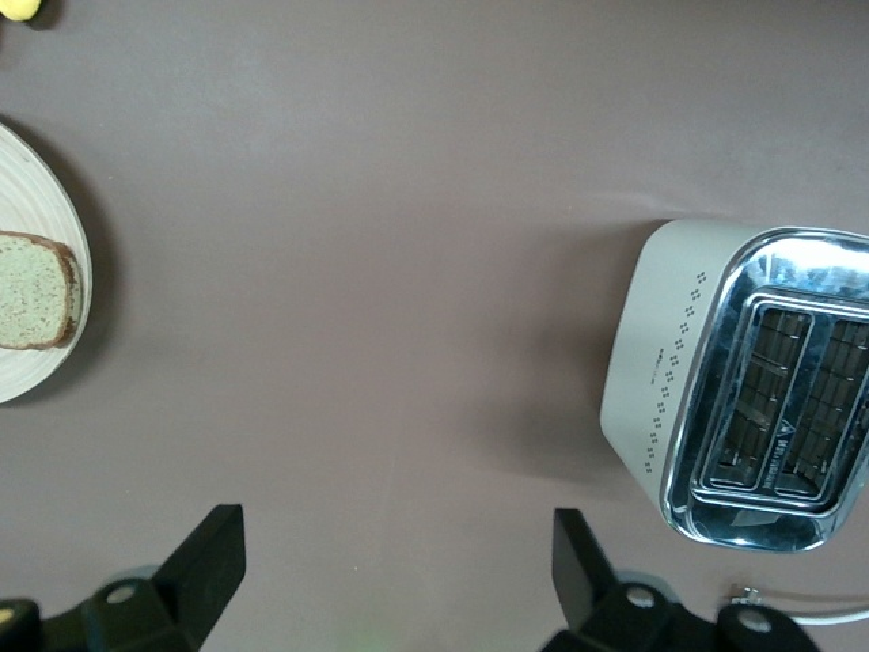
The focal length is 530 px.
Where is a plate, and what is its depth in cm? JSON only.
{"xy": [38, 193], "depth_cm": 48.5}
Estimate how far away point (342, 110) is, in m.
0.49
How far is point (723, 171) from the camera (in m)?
0.51
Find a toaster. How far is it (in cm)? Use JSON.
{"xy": [739, 394], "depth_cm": 41.3}
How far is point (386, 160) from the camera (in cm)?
50.3
